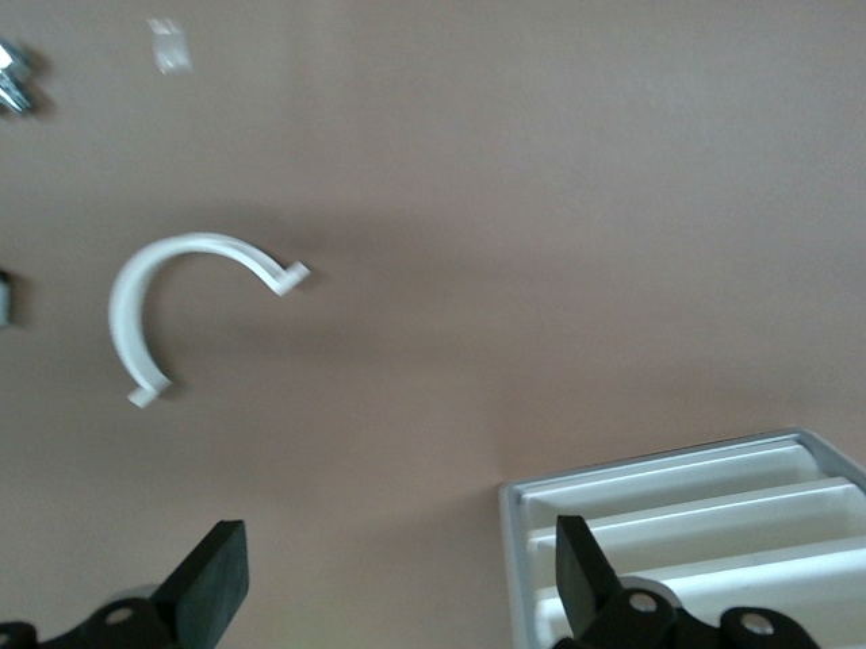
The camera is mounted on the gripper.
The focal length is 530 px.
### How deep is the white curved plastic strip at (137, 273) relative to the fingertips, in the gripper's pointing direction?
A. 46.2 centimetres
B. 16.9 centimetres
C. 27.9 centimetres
C

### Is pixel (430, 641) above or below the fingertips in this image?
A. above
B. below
B

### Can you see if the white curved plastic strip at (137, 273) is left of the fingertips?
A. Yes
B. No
A

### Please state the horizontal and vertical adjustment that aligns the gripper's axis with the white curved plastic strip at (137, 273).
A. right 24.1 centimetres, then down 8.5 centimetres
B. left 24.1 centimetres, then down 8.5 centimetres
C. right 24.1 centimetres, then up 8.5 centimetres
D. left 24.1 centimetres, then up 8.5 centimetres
D

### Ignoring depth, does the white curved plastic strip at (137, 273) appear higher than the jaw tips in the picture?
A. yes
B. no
A

